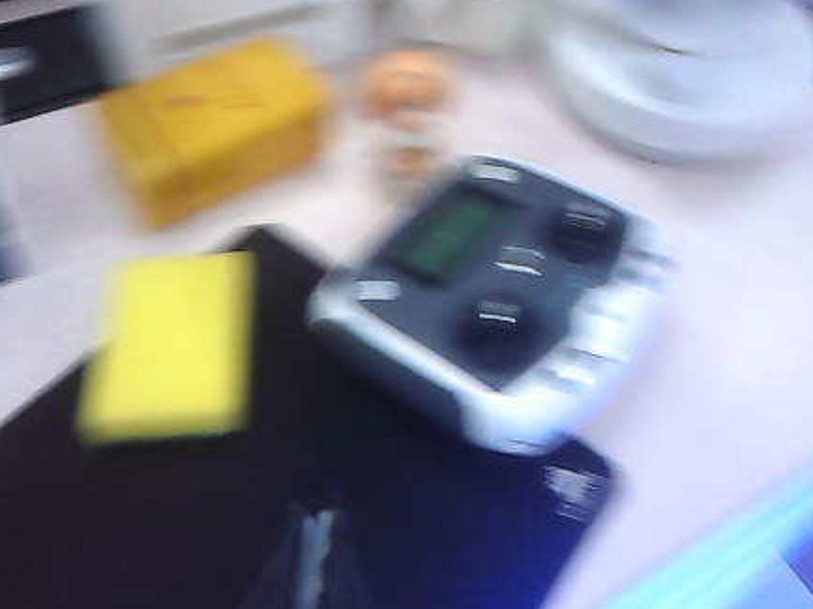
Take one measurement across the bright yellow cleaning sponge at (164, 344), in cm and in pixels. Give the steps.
True size ~ 10.0 cm
Opposite edges: (164, 259), (164, 437)
Size in pixels = 437 - 259 = 178 px
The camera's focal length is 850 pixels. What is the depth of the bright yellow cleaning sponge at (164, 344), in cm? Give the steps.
Distance = focal length * true size / size in pixels = 850 * 10.0 / 178 = 47.8 cm
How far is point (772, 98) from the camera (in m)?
0.590
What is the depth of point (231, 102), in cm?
53.9
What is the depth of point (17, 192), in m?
0.559
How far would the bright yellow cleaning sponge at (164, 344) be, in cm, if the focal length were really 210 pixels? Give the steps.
Distance = focal length * true size / size in pixels = 210 * 10.0 / 178 = 11.8 cm
